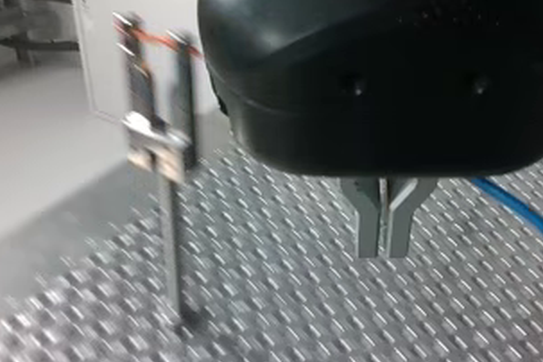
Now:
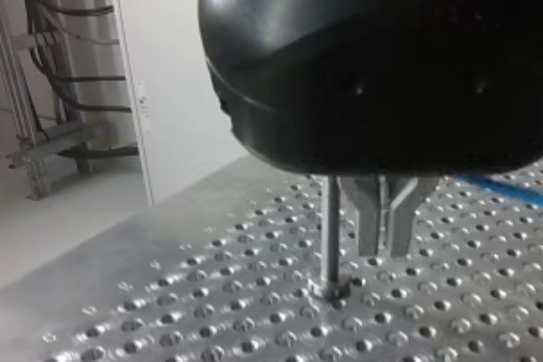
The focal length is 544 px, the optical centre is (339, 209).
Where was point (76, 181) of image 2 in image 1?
[15, 72]
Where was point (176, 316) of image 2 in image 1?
[48, 330]
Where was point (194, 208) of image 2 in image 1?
[84, 214]
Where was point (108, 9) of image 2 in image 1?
out of view
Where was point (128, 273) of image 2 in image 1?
[15, 283]
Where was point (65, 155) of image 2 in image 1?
[3, 43]
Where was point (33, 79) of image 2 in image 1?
out of view
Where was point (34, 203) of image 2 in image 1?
out of view
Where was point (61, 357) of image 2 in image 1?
out of view
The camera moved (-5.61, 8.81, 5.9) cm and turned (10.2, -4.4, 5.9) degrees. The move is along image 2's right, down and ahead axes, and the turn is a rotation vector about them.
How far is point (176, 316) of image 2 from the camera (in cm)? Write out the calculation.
Same point in image 1: (48, 330)
Lens distortion: small
Corrected for the turn = (48, 330) rotated by (-10.2, 4.4, -5.9) degrees = (103, 459)
Disparity in y = 459 - 316 = 143 px
Pixels from centre = 459 - 209 = 250 px
Depth = (focal length * move down - pixels from centre * move ahead) / disparity = (544 * 8.81 - 250 * 5.9) / 143 = (4792.64 - 1475) / 143 = 3317.64 / 143 = 23.2 cm
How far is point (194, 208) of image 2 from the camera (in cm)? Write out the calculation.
Same point in image 1: (84, 214)
Lens distortion: small
Corrected for the turn = (84, 214) rotated by (-10.2, 4.4, -5.9) degrees = (135, 334)
Disparity in y = 334 - 208 = 126 px
Pixels from centre = 334 - 209 = 125 px
Depth = (focal length * move down - pixels from centre * move ahead) / disparity = (544 * 8.81 - 125 * 5.9) / 126 = (4792.64 - 737.5) / 126 = 4055.14 / 126 = 32.2 cm
